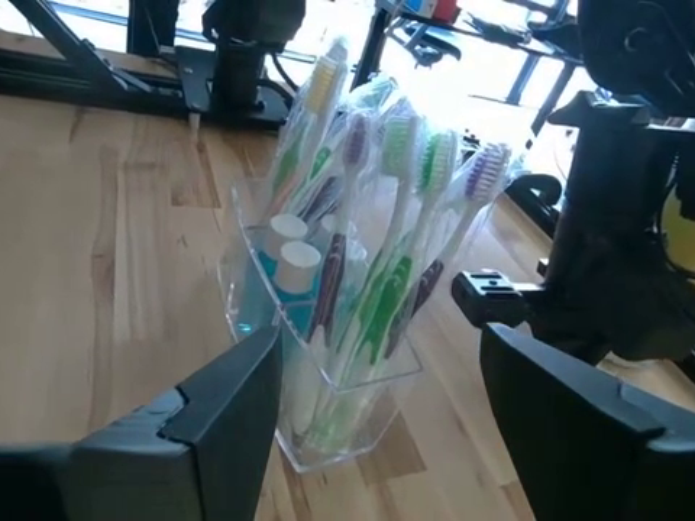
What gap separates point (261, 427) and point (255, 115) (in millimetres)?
529

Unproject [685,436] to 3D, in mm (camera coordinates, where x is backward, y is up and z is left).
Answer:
(-58, -22, -42)

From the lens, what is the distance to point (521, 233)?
1.872 feet

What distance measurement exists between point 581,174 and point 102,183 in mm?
377

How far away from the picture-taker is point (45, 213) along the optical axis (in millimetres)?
357

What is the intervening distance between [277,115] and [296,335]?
0.41m

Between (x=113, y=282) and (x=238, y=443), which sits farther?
(x=113, y=282)

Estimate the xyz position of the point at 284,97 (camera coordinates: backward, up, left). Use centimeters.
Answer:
(-62.2, 21.7, 8.4)

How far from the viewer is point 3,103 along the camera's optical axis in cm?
45.2

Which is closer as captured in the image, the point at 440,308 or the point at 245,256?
the point at 245,256

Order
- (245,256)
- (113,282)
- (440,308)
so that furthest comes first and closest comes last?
(440,308), (113,282), (245,256)

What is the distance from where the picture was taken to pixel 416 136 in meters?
0.22

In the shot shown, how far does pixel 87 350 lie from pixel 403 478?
20.3 cm

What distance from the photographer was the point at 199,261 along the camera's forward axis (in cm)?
36.7

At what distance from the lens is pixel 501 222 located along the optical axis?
57.9 centimetres

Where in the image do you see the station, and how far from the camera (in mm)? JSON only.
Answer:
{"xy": [339, 313], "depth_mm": 245}

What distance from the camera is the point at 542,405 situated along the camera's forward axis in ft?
0.26

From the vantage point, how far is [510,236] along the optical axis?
21.96 inches
